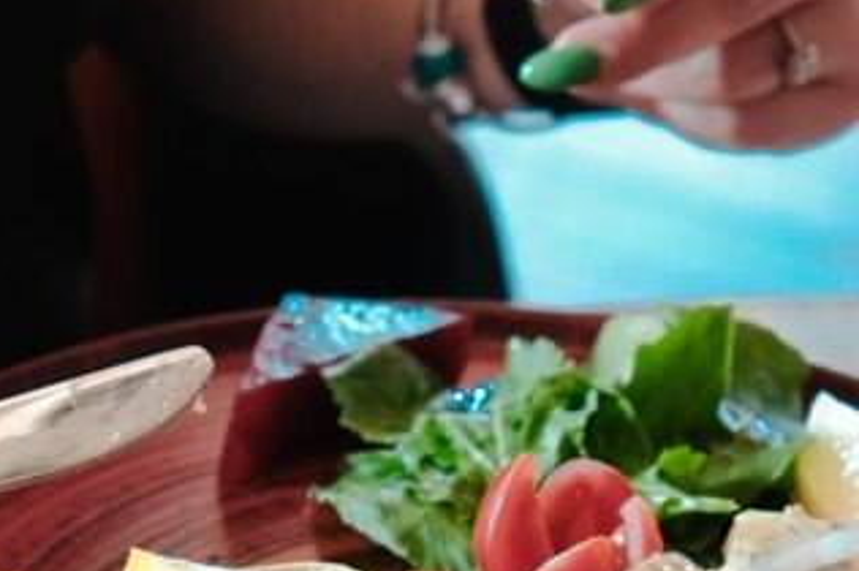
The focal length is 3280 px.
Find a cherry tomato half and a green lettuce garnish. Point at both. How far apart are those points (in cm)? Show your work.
Cherry tomato half: at (564, 542), depth ≈ 73.3 cm
Green lettuce garnish: at (569, 409), depth ≈ 78.7 cm
Offset across the image ≈ 2.9 cm
Depth offset = 78.7 - 73.3 = 5.4 cm
Straight-line distance = sqrt(offset across the image^2 + depth offset^2) = sqrt(2.9^2 + 5.4^2) = 6.1 cm
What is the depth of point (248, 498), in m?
0.76
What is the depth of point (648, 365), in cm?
78.9
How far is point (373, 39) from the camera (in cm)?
107.5
